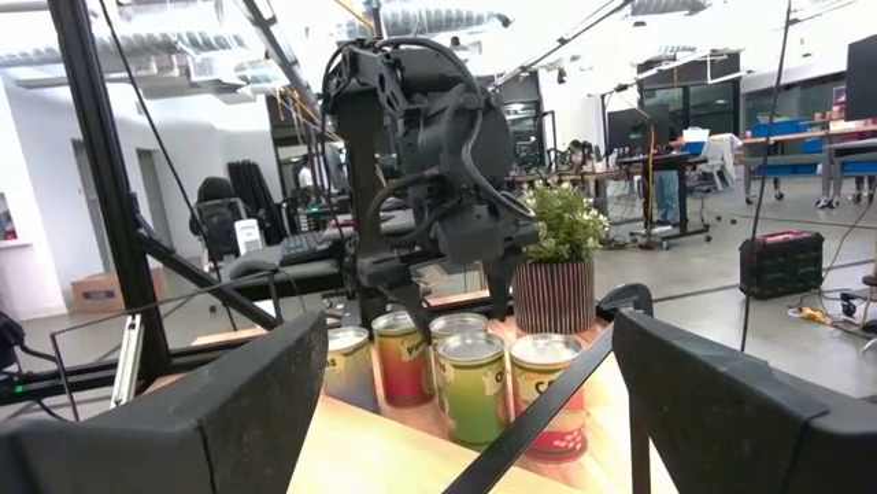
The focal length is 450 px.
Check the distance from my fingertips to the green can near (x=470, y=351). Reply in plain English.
The green can near (x=470, y=351) is 335 mm away.

